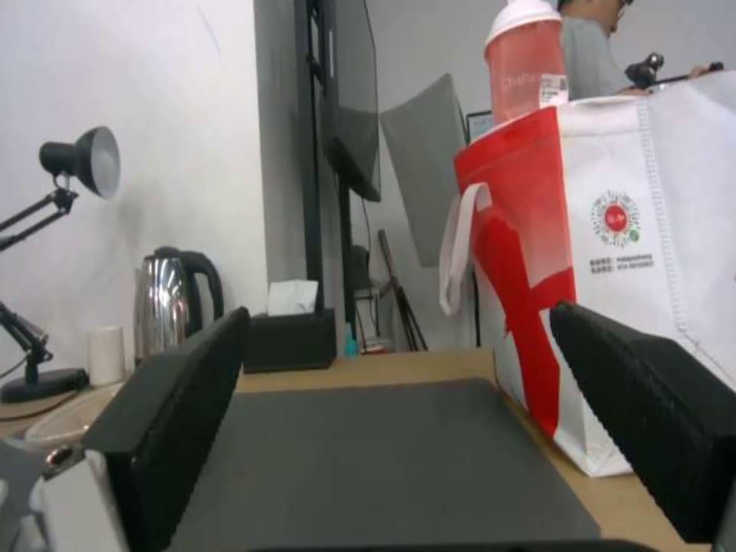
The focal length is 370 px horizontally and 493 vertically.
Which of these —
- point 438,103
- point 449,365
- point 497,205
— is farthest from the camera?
point 438,103

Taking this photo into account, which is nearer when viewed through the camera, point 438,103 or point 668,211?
point 668,211

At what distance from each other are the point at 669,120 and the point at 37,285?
4.693 ft

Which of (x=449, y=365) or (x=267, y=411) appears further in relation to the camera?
(x=449, y=365)

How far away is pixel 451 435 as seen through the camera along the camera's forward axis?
0.474 metres

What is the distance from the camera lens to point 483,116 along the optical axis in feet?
8.795

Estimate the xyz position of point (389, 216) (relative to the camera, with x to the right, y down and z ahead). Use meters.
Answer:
(0.154, -0.431, 3.258)

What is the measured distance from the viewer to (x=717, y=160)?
1.210ft

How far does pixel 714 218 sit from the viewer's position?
14.35 inches

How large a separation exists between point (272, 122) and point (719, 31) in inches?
124.27

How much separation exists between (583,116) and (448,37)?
9.451 ft

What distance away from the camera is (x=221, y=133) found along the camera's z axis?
966 mm

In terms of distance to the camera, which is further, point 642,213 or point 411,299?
point 411,299

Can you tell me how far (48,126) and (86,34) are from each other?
0.219 m

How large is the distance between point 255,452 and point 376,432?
0.513 feet

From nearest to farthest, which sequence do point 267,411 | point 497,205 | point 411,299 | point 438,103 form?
point 497,205 → point 267,411 → point 438,103 → point 411,299

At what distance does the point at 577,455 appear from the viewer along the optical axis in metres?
0.378

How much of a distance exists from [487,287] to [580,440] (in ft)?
0.544

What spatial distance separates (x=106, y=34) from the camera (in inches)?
39.26

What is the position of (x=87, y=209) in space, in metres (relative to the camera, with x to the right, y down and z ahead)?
(-0.789, -0.154, 1.026)

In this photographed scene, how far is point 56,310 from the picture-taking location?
1051 millimetres

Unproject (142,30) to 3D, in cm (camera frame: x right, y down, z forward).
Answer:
(-61.1, -50.7, 98.4)

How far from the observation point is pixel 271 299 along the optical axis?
0.913m
